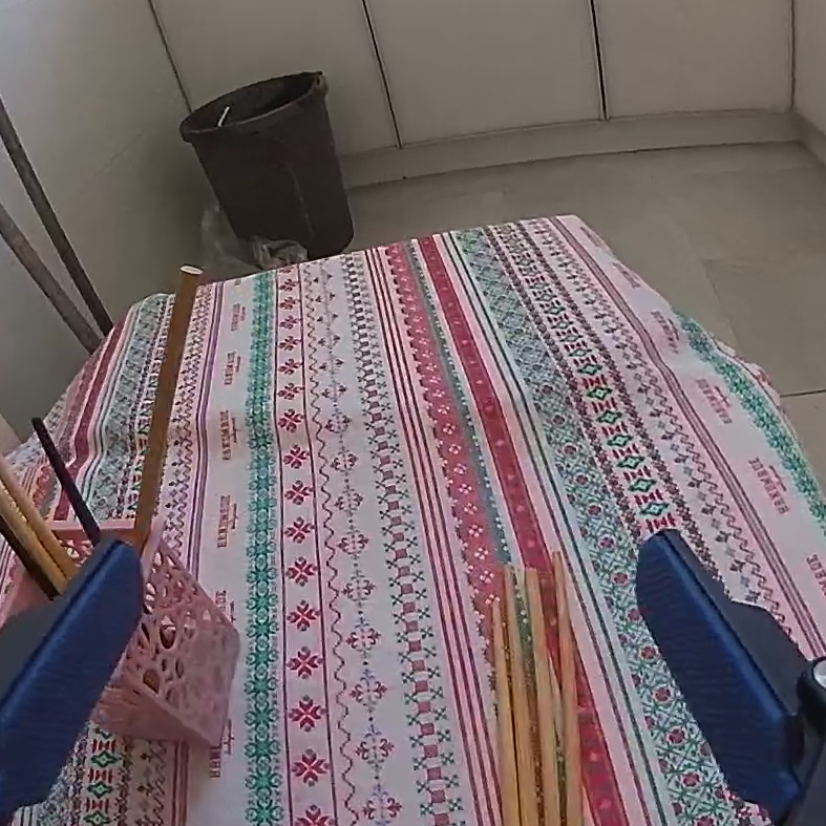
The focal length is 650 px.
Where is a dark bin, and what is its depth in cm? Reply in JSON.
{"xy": [265, 136], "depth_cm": 93.5}
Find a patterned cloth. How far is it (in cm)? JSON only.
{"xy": [399, 420], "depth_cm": 40.6}
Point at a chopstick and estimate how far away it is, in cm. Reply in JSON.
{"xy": [189, 274], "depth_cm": 22.1}
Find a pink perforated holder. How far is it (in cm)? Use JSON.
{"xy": [171, 685], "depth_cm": 24.5}
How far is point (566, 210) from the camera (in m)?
1.086
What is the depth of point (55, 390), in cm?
75.0
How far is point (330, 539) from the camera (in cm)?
35.9
